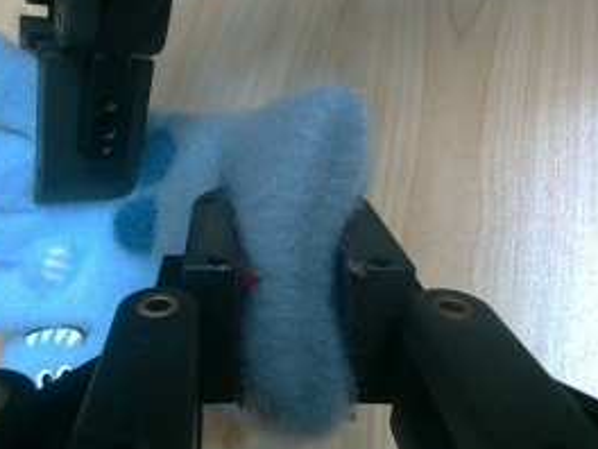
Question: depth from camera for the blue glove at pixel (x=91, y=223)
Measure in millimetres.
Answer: Around 114 millimeters.

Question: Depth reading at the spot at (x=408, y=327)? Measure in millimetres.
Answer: Roughly 75 millimeters.

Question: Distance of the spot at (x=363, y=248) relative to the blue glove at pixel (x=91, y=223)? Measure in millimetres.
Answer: 68 millimeters or so.

